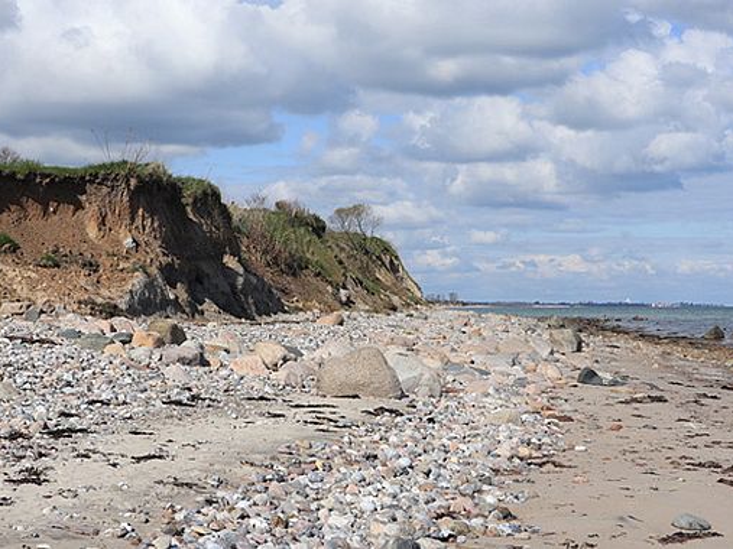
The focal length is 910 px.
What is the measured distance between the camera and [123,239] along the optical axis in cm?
3015

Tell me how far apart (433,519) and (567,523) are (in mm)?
1312

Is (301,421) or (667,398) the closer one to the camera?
(301,421)

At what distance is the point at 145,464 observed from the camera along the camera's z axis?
9208 mm

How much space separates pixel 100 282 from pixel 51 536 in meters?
21.6

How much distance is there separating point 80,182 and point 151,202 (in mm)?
2838

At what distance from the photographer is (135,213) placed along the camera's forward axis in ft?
102

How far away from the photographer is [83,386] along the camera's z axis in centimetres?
1301

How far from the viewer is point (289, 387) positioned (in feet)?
50.7

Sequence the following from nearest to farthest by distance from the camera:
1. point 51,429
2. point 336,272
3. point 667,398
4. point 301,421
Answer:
point 51,429, point 301,421, point 667,398, point 336,272

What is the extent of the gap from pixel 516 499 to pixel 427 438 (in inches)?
118

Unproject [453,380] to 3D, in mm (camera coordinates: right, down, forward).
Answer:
(1792, 2196, 18688)

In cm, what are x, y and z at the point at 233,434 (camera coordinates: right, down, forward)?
(-166, 199, 1130)

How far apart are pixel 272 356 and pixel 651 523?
9.79 meters

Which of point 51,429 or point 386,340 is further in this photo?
point 386,340

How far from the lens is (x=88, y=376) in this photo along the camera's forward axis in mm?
13788

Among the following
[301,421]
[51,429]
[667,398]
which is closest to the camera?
[51,429]

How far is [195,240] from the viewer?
34903 mm

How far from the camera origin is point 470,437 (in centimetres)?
1260

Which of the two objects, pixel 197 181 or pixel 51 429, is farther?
pixel 197 181

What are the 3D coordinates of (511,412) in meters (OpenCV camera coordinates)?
(2.33, 2.23, 14.57)

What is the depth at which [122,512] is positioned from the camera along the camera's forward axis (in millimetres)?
7545

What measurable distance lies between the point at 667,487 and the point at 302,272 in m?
41.6
